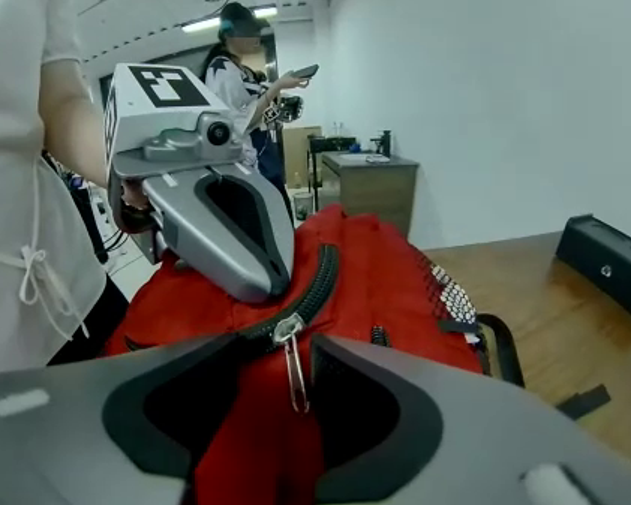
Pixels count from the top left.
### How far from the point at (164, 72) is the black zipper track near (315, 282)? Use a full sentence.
The black zipper track near (315, 282) and the point at (164, 72) sit about 7.5 inches from each other.

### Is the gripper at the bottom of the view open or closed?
The gripper is open, with a gap between its two jaws.

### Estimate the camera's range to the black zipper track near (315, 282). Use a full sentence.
Looking through the camera, the black zipper track near (315, 282) is about 4.9 inches away.

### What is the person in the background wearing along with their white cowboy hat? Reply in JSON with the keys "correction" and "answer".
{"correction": "The headwear is a dark cap, not a white cowboy hat.", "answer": "a white top with dark markings"}

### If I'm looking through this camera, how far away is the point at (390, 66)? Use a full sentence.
The estimated depth of the point at (390, 66) from the camera is 48.0 inches.

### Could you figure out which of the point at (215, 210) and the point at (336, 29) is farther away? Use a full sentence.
Of the pair the point at (215, 210) and the point at (336, 29), the one farther out is the point at (336, 29).

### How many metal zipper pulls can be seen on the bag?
Just one

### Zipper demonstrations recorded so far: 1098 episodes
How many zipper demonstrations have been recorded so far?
So far, 1098 episodes of zipper demonstrations have been recorded.

